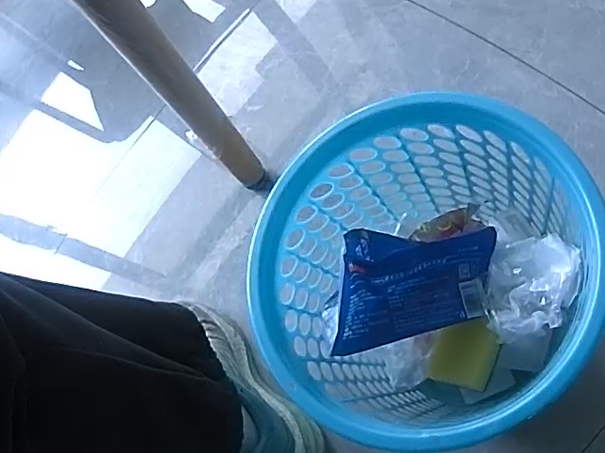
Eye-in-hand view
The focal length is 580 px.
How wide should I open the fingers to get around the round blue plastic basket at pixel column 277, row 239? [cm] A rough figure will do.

27 centimetres

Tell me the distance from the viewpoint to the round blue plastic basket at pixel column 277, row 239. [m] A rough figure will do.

0.47 metres

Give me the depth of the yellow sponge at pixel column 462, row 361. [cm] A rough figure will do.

51 centimetres

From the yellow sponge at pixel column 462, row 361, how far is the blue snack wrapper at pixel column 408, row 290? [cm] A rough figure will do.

8 centimetres

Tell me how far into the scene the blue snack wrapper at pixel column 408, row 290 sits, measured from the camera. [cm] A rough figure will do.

49 centimetres

